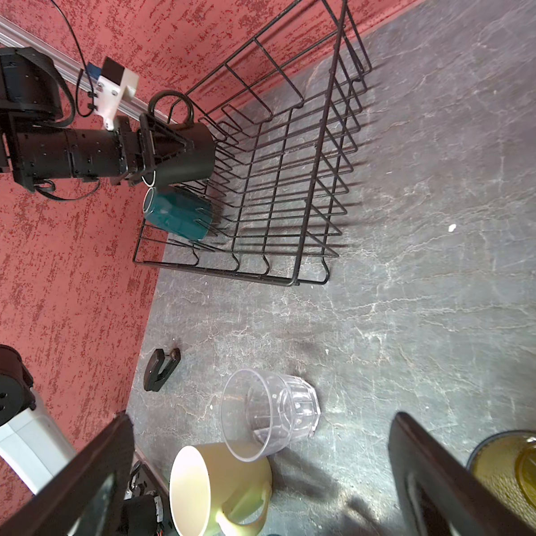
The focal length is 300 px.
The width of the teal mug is 3.1 inches.
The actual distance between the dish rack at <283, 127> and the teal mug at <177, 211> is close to 9.2 inches.
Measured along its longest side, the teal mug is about 4.9 inches.
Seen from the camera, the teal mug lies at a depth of 21.4 inches.
